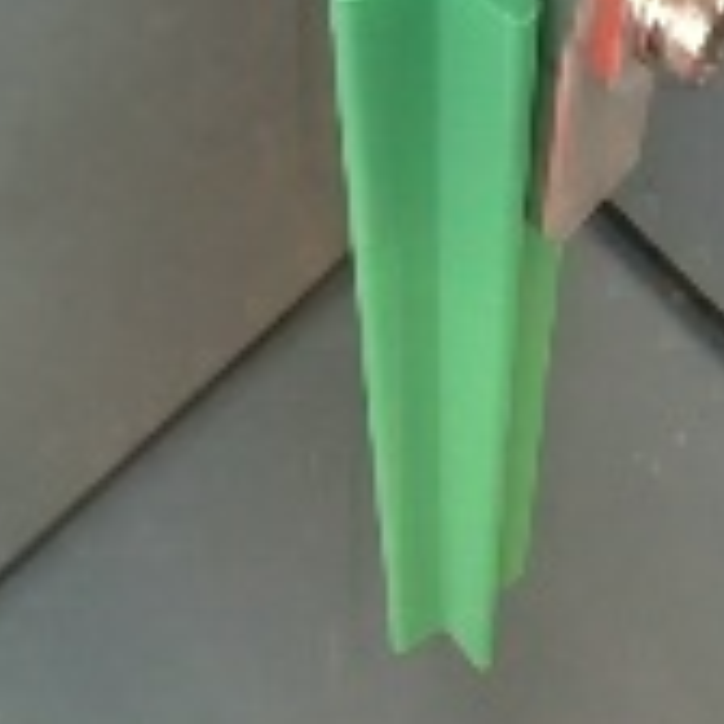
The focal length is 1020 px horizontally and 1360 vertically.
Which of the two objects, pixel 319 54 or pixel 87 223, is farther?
pixel 319 54

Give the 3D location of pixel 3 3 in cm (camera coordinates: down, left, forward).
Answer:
(-9.0, 11.9, 34.1)

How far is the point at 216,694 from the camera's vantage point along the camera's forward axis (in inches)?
13.47

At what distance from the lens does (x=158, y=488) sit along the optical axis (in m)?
0.376

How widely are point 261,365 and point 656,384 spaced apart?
0.152 meters

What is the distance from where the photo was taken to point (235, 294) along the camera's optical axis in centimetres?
38.7

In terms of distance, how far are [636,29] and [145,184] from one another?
10.89 inches

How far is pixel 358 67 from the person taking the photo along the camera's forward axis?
0.125m

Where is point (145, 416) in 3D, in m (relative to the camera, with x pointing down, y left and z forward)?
(0.015, 0.078, 0.374)

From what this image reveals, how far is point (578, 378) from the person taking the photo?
1.268ft

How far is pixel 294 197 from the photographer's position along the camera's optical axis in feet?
1.294

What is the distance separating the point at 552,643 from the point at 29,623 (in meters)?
0.179

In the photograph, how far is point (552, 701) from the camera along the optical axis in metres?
0.335

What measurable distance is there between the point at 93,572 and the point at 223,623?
0.160ft

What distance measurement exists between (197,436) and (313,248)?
7.0 cm

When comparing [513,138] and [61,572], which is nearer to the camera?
[513,138]

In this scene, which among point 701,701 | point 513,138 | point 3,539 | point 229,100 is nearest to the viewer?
point 513,138

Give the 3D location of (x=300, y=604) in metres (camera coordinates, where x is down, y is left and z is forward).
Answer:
(0.062, 0.021, 0.354)

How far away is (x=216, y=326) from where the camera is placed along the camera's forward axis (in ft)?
1.261

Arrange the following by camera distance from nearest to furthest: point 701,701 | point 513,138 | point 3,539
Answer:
1. point 513,138
2. point 701,701
3. point 3,539

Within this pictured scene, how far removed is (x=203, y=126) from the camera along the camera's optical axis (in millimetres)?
375

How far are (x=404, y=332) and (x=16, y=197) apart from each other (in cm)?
22.2

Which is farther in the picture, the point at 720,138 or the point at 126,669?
the point at 720,138
